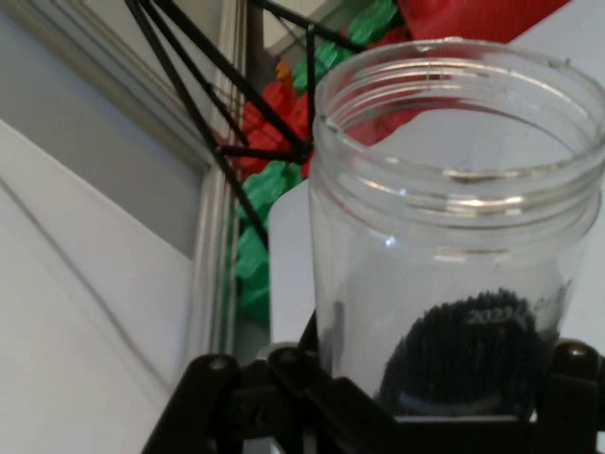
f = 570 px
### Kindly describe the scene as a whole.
A clear, open-topped jar with a threaded rim stands at the black gripper in the foreground, and a dark, rough-textured shape is visible at its lower part. Behind it are a white surface, thin black rods joined into a frame, and crumpled red and green material. Pale grey and white surfaces fill the left side of the view.

### Pixel (184, 242) vs pixel (132, 270): is the first one farther from the camera? Return a boolean.
true

### Give the 3D distance separating pixel (246, 18) and pixel (132, 270). Give it in inches. No need to be exact.
50 inches

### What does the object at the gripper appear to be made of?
Clear glass or plastic.

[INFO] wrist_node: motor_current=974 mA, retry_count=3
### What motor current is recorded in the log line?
The recorded motor current is 974 mA.

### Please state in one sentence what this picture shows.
The picture shows an open, transparent jar at a black gripper, with a dark, rough-textured shape visible at its lower part and a white surface behind it.

### From this vantage point, how far off is the point @ (218, 105), in inches? No need to be exact.
44 inches

### In the actual world, pixel (184, 115) is how far from the point @ (218, 105), in inches? No need to be exact.
4 inches

